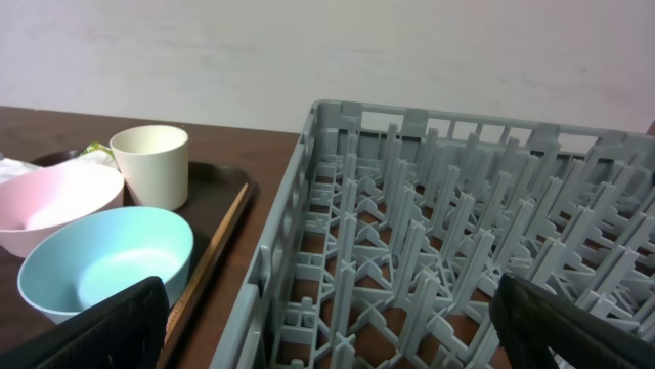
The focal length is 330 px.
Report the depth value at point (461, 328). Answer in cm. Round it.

It's roughly 28 cm from the lens.

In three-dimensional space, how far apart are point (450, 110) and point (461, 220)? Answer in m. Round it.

Best guess: 0.33 m.

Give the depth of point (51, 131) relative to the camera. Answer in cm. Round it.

It's 55 cm away.

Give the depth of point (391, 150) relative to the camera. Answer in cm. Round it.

I'd estimate 46 cm.

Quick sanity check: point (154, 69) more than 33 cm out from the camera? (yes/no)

Yes.

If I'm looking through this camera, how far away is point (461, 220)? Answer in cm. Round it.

31 cm, roughly.

